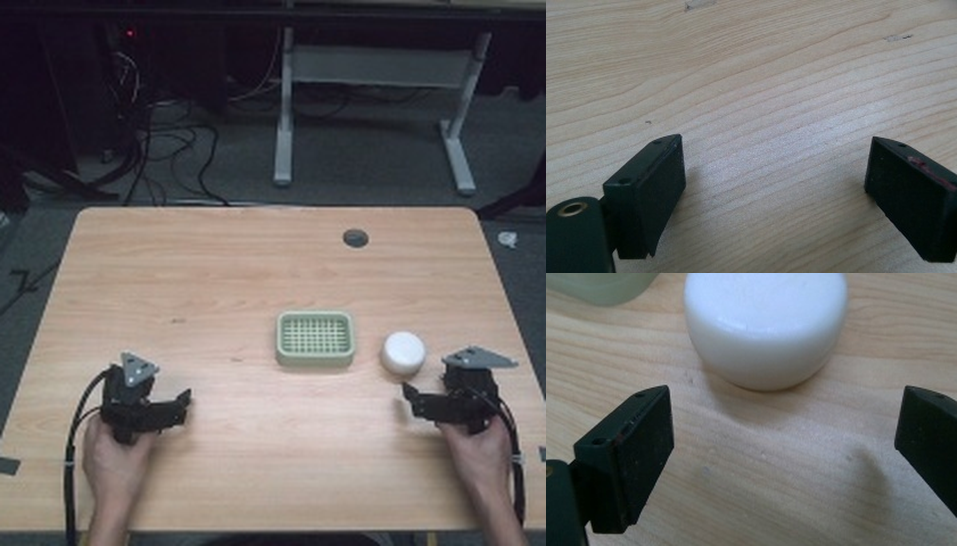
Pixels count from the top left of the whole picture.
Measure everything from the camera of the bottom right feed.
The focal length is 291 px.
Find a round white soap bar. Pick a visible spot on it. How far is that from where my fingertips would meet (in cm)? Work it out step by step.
Where the fingertips would meet: pixel (783, 407), depth: about 11.2 cm
Round white soap bar: pixel (765, 306), depth: about 10.1 cm
Forward = object depth - fingertip depth = 10.1 - 11.2 = -1.1 cm
Right of the fingertips: about -0.7 cm
Down from the fingertips: about -3.6 cm
Straight-line distance = sqrt(forward^2 + right^2 + down^2) = sqrt((-1.1)^2 + (-0.7)^2 + (-3.6)^2) = 3.8 cm
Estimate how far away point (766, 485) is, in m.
0.11
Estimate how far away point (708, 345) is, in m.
0.11
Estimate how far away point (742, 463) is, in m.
0.11
